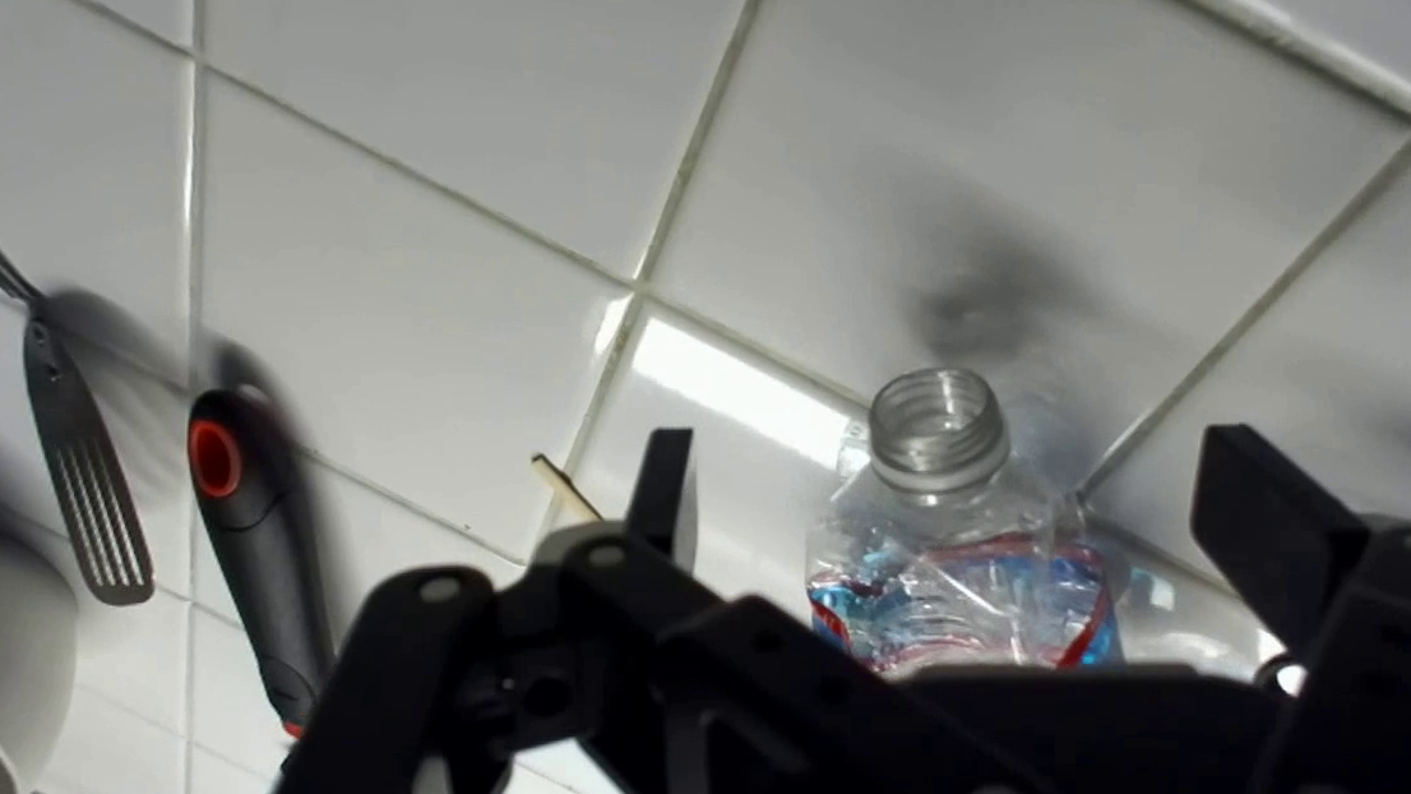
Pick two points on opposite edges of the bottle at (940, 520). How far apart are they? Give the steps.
True size ≈ 6.0 cm
Endpoints: (811, 529), (1080, 511)
Size in pixels = √((1080 − 811)² + (529 − 511)²) = 270 px
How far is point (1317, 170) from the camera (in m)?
0.159
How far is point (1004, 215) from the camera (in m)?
0.178
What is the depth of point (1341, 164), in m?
0.158
